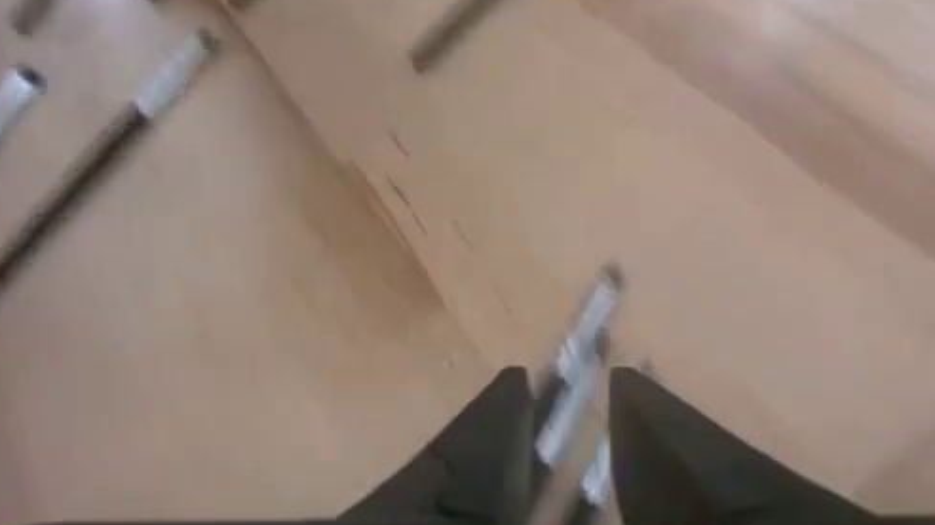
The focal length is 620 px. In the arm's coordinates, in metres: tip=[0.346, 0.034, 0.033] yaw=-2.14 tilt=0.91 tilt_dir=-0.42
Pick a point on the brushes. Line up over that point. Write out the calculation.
Brushes: at (578, 385)
Spot straight below the gripper: (594, 465)
Error right in the picture ≈ -0.003 m
Error up in the picture ≈ 0.021 m
Picture right, in the arm's axes = (cos(yaw), sin(yaw)) = (cos(-2.14), sin(-2.14)) = (-0.539, -0.842)
Picture up, in the arm's axes = (-sin(yaw), cos(yaw)) = (0.842, -0.539)
Move = error right × picture right + error up × picture up = -0.003 × (-0.539, -0.842) + 0.021 × (0.842, -0.539) = (0.019, -0.009) m
Target = tip + move = (0.346, 0.034) + (0.019, -0.009) = (0.365, 0.025) m
Distance to move = √(0.019² + (-0.009)²) = 0.021 m
Already lined up (within 0.02 m)? 0.021 ≥ 0.02, so no
